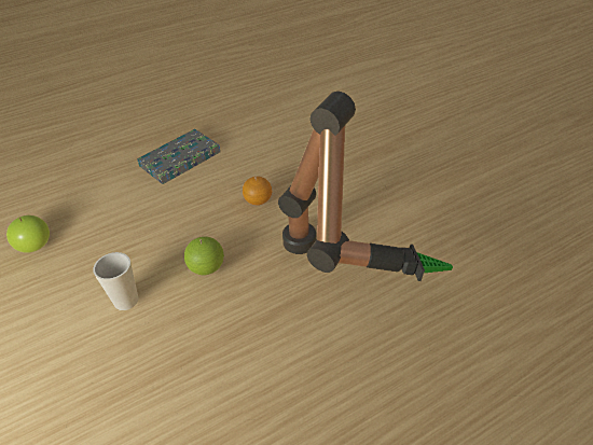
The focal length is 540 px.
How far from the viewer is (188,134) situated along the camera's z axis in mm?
1436

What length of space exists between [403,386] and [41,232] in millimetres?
794

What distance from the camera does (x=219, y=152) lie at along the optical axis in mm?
1412

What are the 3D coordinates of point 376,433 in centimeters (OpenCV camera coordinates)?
(12.8, 33.5, 86.8)

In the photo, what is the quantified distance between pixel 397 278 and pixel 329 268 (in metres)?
0.216

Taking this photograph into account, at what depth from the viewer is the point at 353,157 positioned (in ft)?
4.521

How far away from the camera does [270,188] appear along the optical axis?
123.9 cm

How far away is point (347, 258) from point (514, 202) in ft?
1.714

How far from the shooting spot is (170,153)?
4.520ft

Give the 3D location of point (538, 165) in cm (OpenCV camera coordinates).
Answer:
(60.0, -14.2, 132.8)

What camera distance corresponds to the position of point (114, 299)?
103.4 centimetres

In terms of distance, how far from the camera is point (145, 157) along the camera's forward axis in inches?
53.89

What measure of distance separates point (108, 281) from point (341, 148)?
0.480 metres

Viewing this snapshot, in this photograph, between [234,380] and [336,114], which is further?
[234,380]

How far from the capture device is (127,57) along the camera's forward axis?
71.19 inches

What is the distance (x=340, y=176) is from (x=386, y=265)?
17.9 centimetres

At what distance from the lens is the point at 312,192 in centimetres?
107.4

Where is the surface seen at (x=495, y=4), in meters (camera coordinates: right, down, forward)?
(0.751, -0.822, 2.013)

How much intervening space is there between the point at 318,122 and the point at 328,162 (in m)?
0.067
